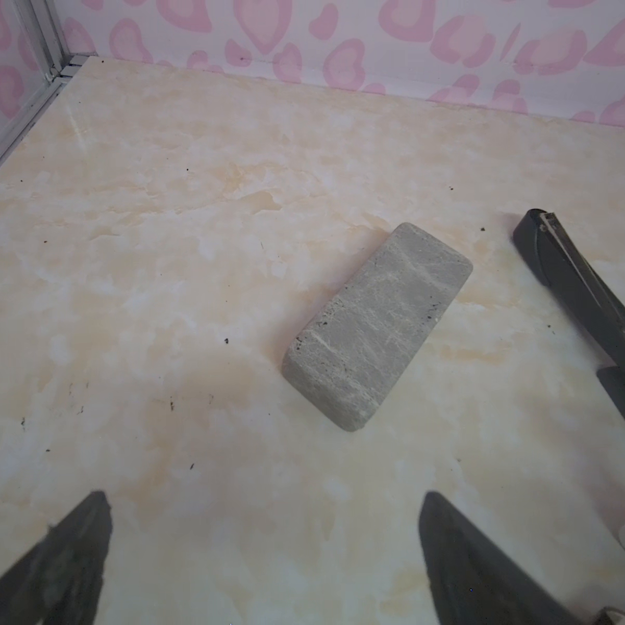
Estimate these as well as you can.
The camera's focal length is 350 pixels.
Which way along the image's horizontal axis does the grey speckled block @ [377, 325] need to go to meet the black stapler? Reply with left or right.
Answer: right
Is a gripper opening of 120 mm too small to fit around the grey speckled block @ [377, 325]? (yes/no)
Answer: no
